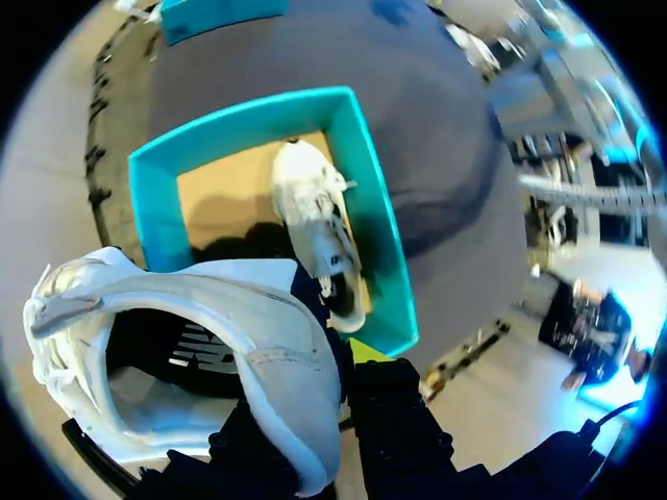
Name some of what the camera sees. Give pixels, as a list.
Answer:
- white shoe (280, 353)

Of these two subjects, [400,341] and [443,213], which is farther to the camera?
[443,213]

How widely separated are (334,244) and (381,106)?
336 mm

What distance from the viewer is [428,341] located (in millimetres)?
481

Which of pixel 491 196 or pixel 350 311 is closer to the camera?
pixel 350 311

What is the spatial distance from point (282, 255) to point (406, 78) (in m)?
0.513

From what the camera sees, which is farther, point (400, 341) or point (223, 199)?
point (223, 199)

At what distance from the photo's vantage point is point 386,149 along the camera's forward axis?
396 mm

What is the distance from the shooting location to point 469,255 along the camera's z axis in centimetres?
48.5

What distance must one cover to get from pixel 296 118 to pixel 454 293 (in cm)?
50.9

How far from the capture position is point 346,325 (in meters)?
0.276

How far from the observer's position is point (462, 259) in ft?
1.568

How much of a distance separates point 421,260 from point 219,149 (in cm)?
43.6

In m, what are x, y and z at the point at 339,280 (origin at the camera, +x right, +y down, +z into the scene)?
(0.012, 0.040, 0.349)

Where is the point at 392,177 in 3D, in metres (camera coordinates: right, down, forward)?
(0.120, -0.154, 0.405)

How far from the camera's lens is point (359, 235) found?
36.7 centimetres

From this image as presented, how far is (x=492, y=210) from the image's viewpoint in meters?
0.497

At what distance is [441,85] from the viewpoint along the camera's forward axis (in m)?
0.416
